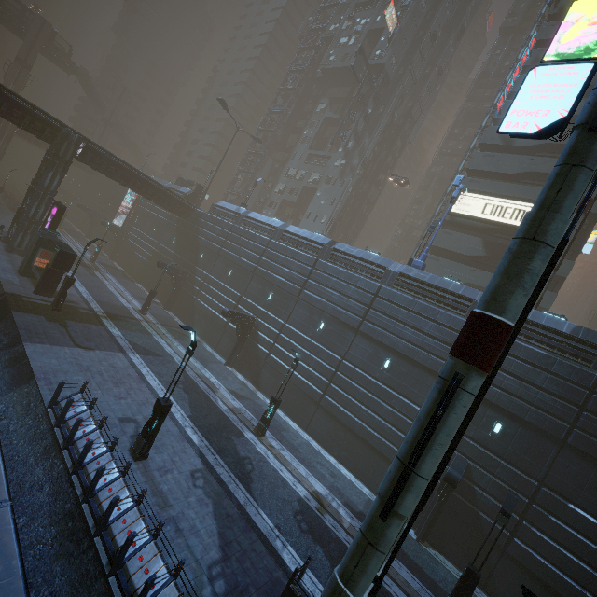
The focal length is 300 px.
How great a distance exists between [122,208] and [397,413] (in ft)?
164

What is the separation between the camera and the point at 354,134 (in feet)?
140

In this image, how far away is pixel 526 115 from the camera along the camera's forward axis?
7562mm

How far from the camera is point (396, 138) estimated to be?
156 ft

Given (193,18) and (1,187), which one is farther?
(193,18)

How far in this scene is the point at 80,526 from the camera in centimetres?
871

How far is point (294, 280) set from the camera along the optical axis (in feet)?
83.6

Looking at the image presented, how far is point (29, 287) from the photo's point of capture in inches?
851

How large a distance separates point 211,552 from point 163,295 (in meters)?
30.4

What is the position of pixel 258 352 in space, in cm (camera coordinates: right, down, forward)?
(-339, 458, 2552)

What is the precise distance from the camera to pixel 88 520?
28.6ft

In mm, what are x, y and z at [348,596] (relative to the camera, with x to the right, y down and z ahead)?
(1051, 6279, 6289)

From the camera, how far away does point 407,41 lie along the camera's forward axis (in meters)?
42.7

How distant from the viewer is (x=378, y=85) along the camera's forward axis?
1650 inches

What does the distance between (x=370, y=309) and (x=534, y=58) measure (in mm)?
33551

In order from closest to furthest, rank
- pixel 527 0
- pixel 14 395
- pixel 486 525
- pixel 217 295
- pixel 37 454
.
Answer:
1. pixel 37 454
2. pixel 14 395
3. pixel 486 525
4. pixel 217 295
5. pixel 527 0

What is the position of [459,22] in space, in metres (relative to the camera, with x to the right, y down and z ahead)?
(25.42, -43.55, 47.16)

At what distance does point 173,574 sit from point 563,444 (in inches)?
690

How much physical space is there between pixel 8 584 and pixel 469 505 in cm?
1835

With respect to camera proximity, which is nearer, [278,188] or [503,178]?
[503,178]

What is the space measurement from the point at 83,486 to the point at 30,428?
13.3 feet

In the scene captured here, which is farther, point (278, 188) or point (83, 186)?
point (83, 186)

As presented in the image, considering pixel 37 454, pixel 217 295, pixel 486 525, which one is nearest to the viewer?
pixel 37 454
